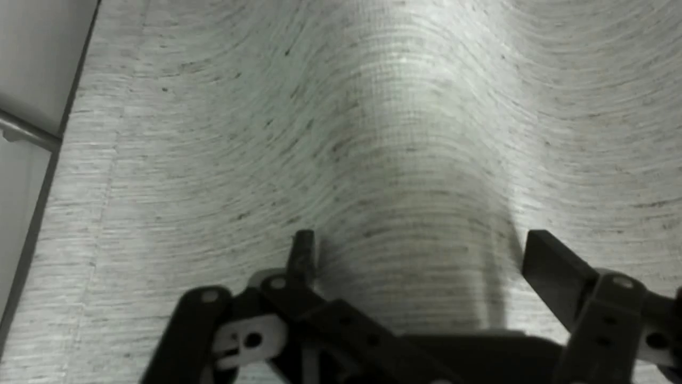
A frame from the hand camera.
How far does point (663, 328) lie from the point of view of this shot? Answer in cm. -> Approx. 11.1 centimeters
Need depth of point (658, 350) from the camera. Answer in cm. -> Approx. 11.3 centimeters
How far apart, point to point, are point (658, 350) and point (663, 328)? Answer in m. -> Approx. 0.008 meters
